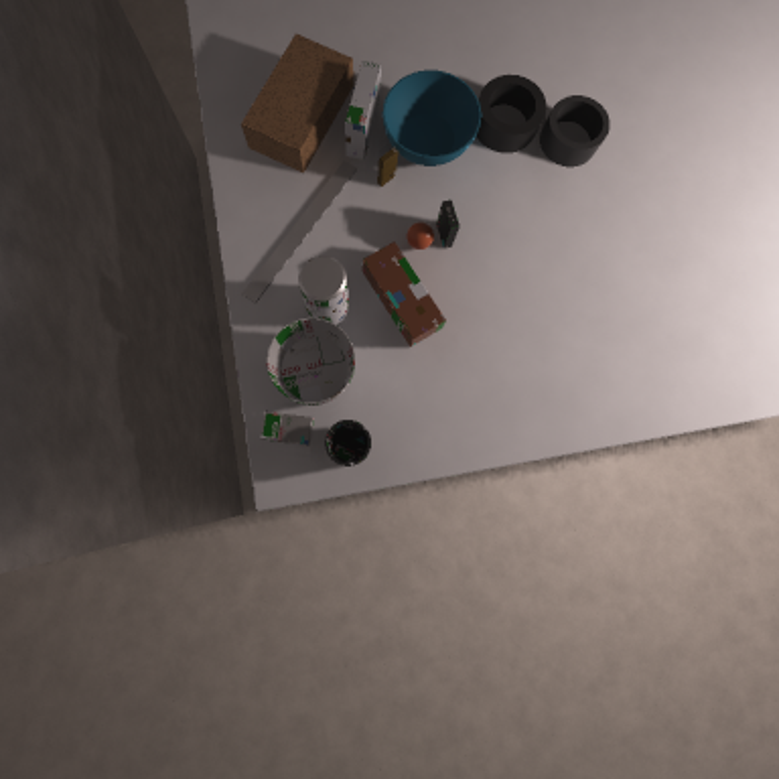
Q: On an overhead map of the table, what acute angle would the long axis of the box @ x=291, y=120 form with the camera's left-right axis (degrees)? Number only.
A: 64
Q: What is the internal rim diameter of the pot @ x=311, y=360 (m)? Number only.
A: 0.123
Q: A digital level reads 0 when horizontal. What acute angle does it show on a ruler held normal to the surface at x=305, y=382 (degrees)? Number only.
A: 90
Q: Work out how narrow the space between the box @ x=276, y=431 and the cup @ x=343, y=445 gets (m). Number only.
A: 0.027
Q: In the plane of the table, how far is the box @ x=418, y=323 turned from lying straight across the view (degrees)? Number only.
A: 58
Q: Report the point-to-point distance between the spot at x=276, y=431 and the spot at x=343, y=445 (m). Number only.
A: 0.102
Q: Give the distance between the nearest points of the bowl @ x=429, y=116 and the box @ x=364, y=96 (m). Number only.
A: 0.017
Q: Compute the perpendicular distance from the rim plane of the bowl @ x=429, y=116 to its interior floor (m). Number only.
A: 0.059
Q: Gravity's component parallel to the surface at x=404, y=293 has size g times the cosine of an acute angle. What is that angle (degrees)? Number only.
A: 90
